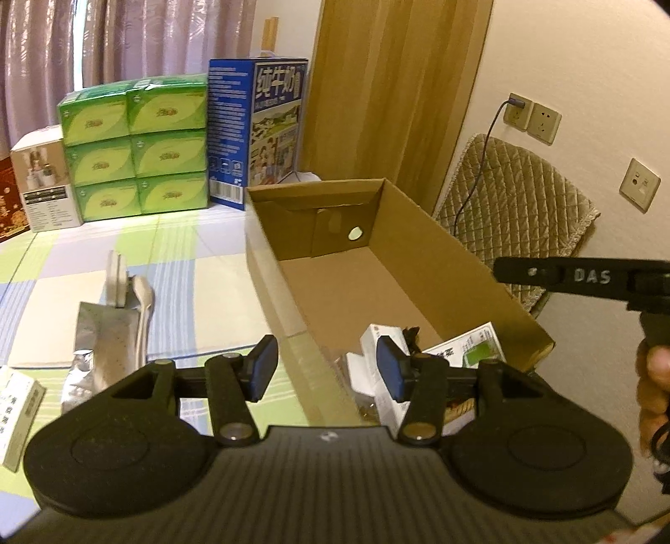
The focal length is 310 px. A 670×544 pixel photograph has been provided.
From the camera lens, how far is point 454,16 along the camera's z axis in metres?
0.580

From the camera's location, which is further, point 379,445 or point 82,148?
point 82,148

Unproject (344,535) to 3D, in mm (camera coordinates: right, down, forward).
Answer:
(2, 41, 35)

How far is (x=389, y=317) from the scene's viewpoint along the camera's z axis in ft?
1.387

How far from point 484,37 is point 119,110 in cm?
92.9

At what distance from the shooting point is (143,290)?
0.357m

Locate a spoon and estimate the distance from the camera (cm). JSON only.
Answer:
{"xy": [143, 301], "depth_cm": 34.6}

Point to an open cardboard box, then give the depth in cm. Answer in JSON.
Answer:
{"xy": [461, 251], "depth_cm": 34.6}

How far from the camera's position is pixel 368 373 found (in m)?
0.306

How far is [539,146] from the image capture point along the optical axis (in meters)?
0.619

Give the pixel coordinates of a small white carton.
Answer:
(17, 402)

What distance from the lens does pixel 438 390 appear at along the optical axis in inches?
3.06

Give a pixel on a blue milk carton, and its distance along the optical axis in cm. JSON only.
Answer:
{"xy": [260, 126], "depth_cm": 50.2}

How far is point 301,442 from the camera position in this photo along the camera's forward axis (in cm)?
5.8

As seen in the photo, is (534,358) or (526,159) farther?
(526,159)

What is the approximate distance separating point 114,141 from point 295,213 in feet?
1.112

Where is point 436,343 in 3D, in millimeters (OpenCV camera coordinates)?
(144, 104, 396)

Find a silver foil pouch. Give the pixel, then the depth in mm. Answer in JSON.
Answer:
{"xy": [105, 335], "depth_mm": 272}

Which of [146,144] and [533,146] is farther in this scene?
[533,146]

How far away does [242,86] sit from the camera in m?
0.427

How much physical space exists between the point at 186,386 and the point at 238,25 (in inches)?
60.27

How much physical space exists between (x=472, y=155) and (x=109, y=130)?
844 millimetres
